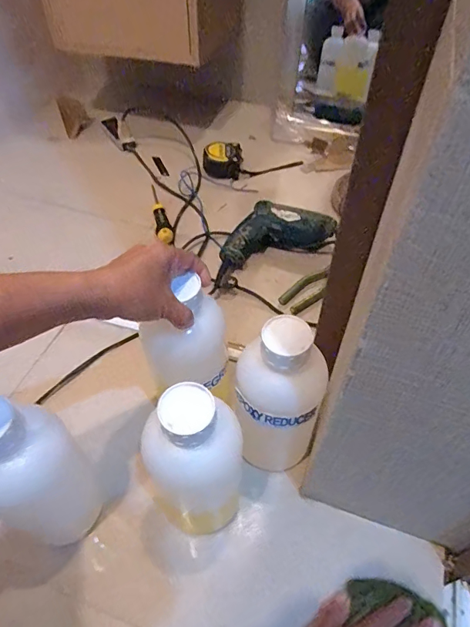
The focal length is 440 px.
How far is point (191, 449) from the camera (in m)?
0.405
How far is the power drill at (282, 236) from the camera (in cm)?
82.4
